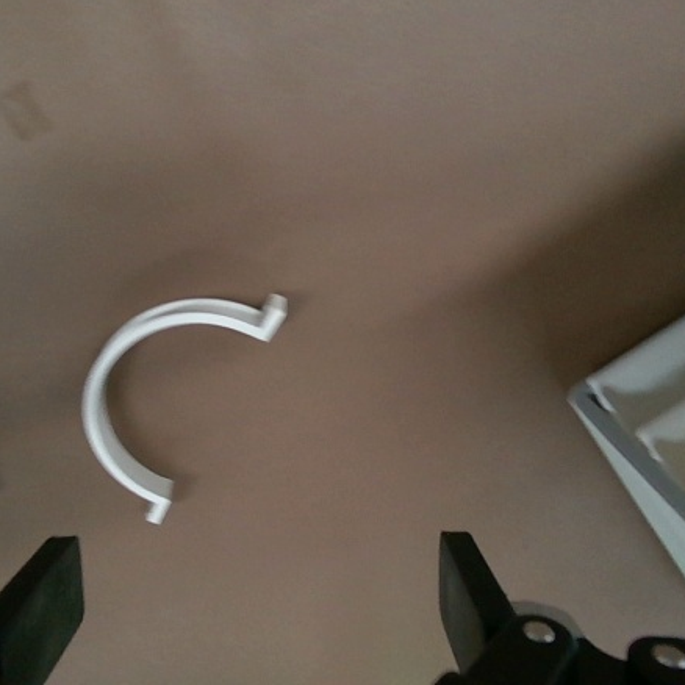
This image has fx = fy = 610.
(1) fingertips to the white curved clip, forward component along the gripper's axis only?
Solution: 9.5 inches
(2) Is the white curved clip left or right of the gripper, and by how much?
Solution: left: 0.7 inches
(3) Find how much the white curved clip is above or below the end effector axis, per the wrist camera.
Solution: up: 1.4 inches
